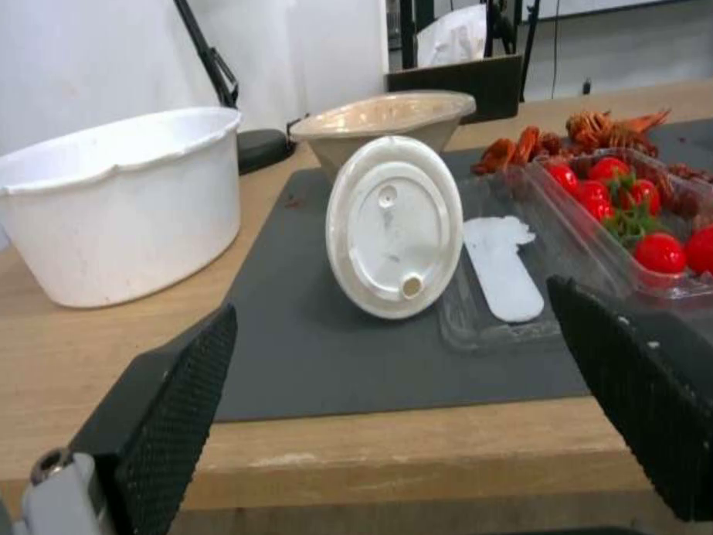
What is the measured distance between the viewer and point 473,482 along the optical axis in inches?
6.94

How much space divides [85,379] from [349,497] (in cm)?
20.4

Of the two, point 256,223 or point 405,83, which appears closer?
point 256,223

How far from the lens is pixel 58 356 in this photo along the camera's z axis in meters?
0.29

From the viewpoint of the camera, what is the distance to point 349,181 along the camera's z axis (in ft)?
0.78

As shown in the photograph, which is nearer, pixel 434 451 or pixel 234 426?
pixel 434 451

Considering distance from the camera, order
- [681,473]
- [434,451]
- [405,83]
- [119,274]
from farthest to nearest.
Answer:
[405,83], [119,274], [434,451], [681,473]

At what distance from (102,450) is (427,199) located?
0.20 meters

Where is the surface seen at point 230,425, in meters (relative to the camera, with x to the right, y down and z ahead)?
(-0.070, 0.066, 0.210)

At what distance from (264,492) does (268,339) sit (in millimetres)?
90

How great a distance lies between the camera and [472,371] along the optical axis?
0.21m

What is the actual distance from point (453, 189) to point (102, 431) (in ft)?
0.70

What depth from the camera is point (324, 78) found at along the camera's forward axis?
0.71 m

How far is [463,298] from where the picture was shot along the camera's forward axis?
262 mm

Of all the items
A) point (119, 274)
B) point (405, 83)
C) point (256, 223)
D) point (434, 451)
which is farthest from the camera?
point (405, 83)

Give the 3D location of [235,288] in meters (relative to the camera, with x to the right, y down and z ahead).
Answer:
(-0.105, 0.014, 0.326)

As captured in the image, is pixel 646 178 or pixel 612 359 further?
pixel 646 178

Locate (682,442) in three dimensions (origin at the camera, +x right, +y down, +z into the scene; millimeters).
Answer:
(62, 25, 71)

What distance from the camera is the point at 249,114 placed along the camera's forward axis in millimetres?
779

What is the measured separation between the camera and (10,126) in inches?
31.67

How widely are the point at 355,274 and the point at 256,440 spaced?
0.09 metres

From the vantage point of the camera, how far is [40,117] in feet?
2.61

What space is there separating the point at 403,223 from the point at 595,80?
120.06 inches
